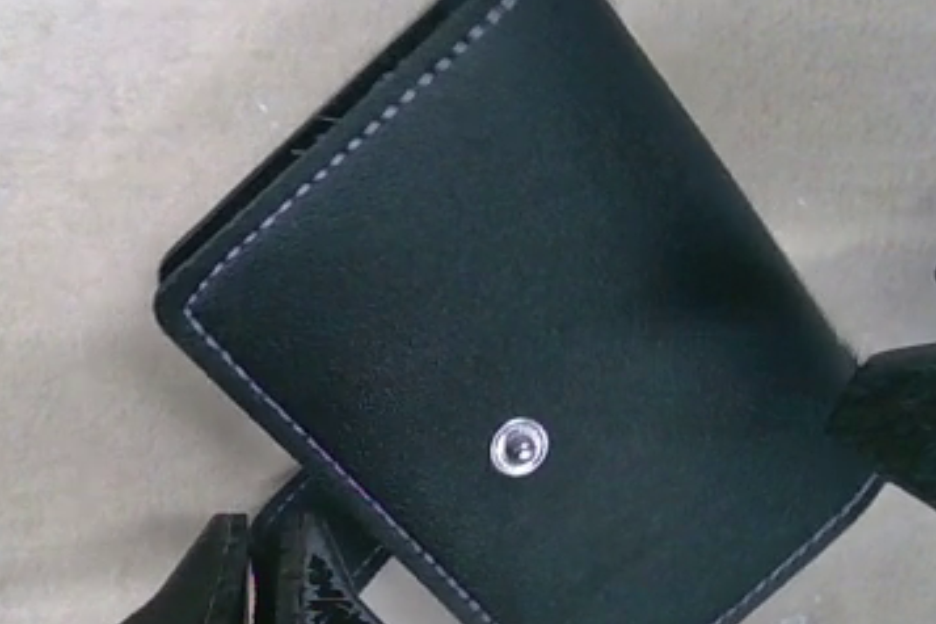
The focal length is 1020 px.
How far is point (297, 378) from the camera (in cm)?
14.0
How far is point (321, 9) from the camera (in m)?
0.147
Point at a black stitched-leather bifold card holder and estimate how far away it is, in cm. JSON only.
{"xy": [496, 292], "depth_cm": 14.0}
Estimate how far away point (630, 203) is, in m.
0.140
